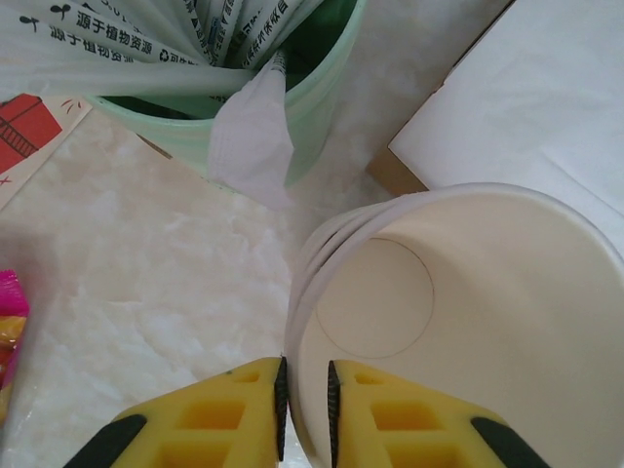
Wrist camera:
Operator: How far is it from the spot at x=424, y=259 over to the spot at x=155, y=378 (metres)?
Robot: 0.197 m
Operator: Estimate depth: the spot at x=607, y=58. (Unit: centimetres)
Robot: 23.2 cm
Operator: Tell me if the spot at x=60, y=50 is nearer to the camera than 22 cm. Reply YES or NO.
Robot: YES
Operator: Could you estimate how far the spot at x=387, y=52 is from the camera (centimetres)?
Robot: 26.6 cm
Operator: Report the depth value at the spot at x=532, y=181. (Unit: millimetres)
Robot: 229 mm
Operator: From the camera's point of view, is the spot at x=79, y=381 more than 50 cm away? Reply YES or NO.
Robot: NO
